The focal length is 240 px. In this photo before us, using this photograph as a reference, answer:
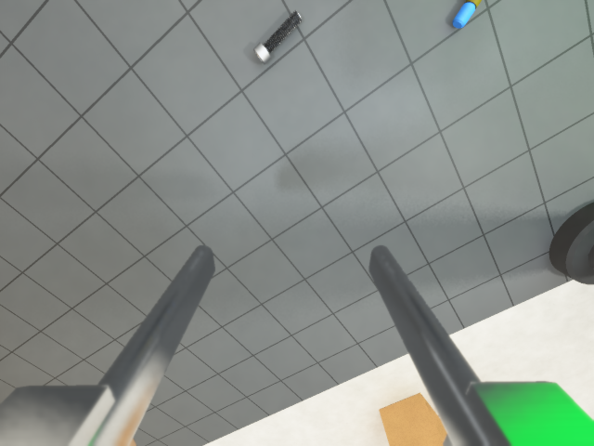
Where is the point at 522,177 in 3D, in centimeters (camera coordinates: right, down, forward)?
(20.7, -4.1, 22.2)

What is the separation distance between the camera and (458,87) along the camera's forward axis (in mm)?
193

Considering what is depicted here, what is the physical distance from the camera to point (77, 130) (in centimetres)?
20.1

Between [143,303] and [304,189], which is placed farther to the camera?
[143,303]

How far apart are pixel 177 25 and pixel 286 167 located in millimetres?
127

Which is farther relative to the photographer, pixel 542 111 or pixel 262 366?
pixel 262 366

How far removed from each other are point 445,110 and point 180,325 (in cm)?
23.6

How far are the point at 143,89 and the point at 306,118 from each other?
13.0 cm

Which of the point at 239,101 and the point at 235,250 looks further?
the point at 235,250

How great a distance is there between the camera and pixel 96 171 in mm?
214

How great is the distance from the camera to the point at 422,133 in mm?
206

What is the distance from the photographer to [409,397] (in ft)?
4.446

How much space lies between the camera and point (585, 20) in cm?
17.7

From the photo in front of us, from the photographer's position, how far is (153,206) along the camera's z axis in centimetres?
22.8

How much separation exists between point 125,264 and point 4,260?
0.399 feet

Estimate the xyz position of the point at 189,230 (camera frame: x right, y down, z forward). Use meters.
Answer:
(-0.105, 0.008, 0.238)

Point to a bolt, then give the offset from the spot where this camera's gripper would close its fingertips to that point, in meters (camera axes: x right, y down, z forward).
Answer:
[277, 37], offset (-0.012, -0.147, 0.056)

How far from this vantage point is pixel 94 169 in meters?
0.213
